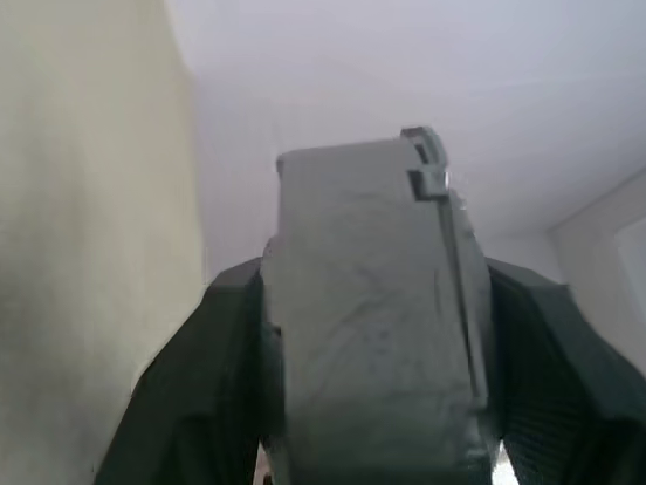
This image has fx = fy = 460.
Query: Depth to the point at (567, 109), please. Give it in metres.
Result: approx. 0.990 m
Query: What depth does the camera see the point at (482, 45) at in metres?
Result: approx. 0.839 m
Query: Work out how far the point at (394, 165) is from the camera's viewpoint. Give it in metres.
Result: approx. 0.090 m
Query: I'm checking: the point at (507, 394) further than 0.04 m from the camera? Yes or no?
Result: yes
